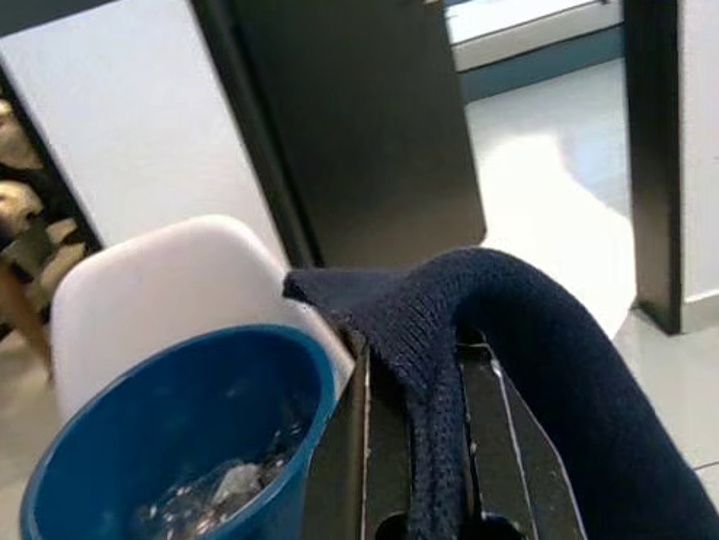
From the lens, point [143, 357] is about 767 millimeters away.
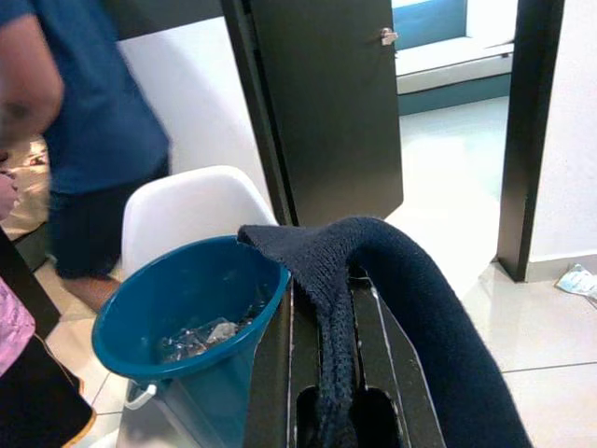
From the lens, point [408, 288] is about 104 millimeters away.
